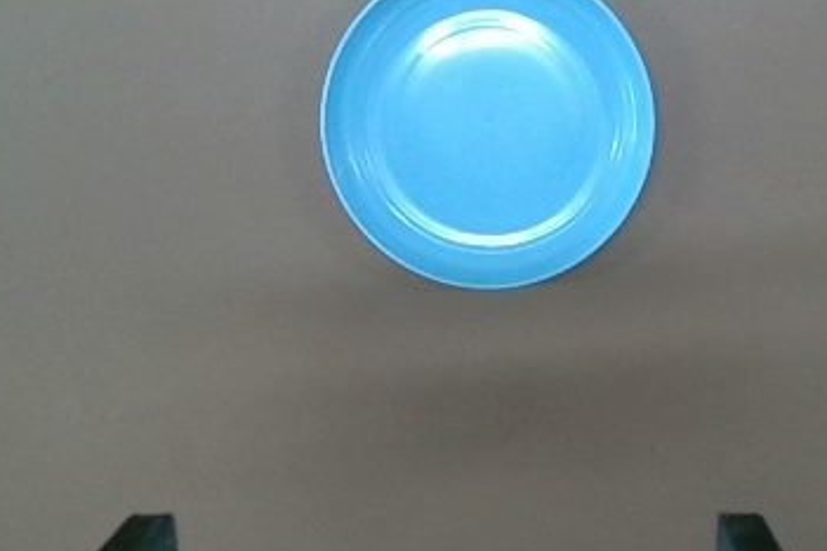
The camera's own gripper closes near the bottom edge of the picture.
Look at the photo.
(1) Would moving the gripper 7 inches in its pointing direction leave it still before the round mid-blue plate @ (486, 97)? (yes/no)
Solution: Yes
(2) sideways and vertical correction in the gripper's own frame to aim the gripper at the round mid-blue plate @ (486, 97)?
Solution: Left: 0.1 inches; up: 3.3 inches
